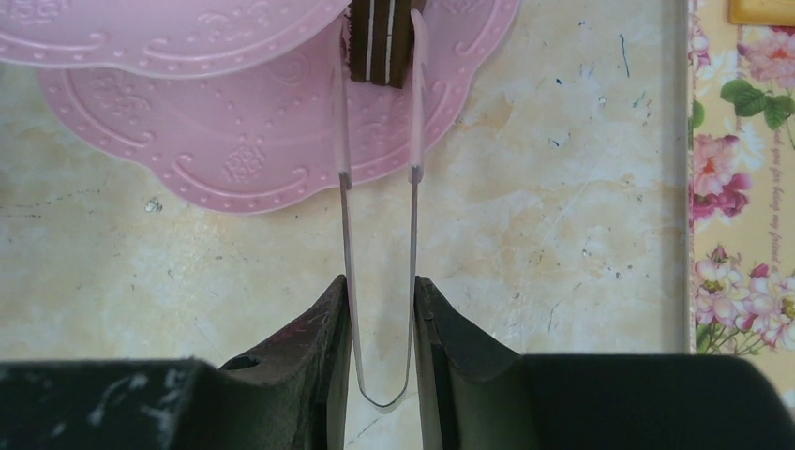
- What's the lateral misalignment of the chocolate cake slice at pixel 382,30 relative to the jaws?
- Left: 0.3 cm
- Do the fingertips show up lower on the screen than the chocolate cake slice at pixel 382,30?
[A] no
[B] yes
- [B] yes
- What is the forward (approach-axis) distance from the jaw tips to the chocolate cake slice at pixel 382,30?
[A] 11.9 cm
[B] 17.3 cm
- [A] 11.9 cm
